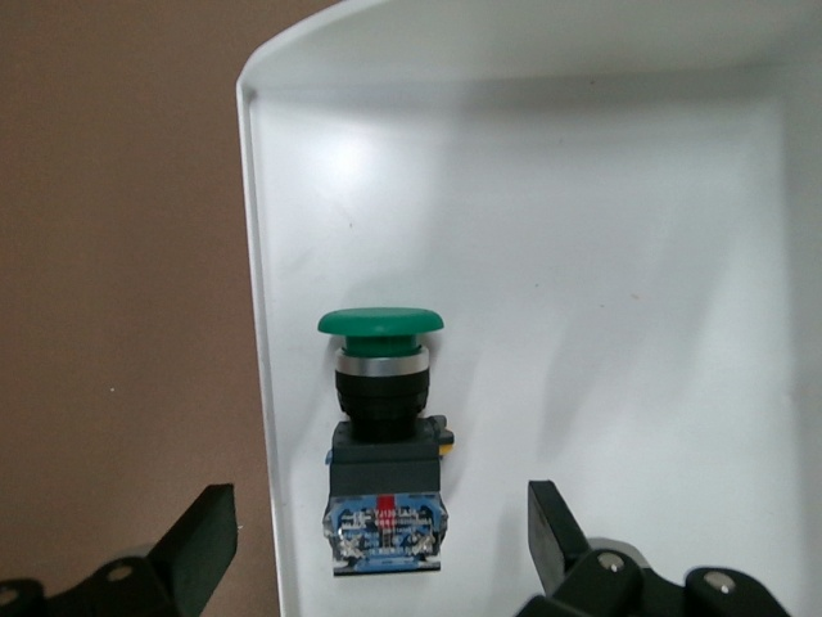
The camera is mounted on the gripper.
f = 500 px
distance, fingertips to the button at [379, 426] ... 0.03 meters
